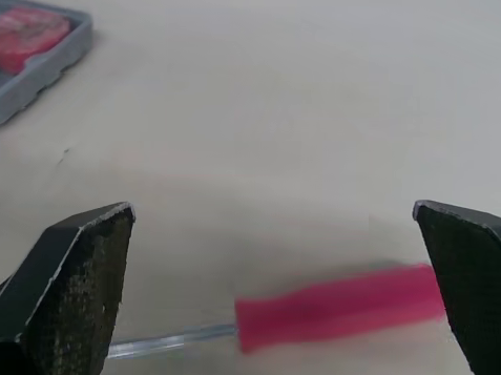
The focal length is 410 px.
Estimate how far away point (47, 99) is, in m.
0.243
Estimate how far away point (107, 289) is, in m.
0.082
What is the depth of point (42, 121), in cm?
23.0
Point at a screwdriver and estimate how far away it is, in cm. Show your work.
Location: (339, 307)
Opposite edges: (269, 297), (278, 344)
Apparent size = √((278 - 269)² + (344 - 297)²) = 48 px
Actual size ≈ 1.7 cm
Distance from the camera = focal length × actual size / apparent size = 410 × 1.7 / 48 = 14.5 cm
